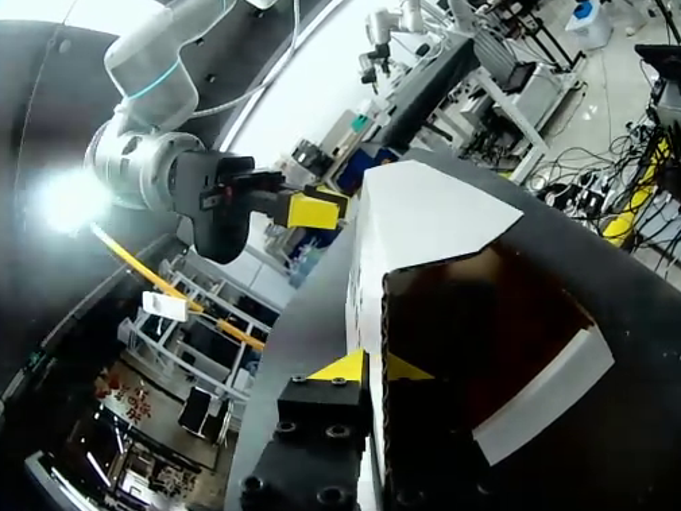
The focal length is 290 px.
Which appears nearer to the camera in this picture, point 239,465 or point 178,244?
point 239,465

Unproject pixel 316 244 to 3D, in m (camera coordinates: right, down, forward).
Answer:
(-0.406, -0.179, 4.749)

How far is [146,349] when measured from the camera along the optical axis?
9.006 ft

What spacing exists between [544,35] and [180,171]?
331.9 centimetres

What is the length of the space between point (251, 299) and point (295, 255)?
1.198 meters

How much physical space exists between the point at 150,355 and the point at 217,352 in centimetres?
91.6

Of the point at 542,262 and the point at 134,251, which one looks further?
the point at 134,251

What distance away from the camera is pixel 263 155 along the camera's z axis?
470.3 cm

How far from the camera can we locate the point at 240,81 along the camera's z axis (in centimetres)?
386.7

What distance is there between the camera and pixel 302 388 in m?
0.083

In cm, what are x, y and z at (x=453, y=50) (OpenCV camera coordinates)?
(50.2, -96.8, 100.6)

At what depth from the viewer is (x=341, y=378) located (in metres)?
0.090

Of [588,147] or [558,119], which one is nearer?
[588,147]

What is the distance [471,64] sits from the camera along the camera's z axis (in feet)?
3.217

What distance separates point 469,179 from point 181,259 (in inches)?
173.06

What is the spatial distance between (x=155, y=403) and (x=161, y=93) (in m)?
3.749

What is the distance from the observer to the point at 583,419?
7.0cm

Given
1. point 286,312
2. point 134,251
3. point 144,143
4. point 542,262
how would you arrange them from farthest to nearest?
point 134,251 → point 286,312 → point 144,143 → point 542,262

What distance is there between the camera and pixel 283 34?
11.609ft

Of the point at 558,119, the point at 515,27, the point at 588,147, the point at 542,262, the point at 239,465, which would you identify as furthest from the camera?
the point at 515,27

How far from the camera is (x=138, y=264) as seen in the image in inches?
40.32

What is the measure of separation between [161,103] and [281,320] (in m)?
0.623

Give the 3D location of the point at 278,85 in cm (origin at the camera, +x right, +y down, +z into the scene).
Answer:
(-114.2, -288.5, 419.8)
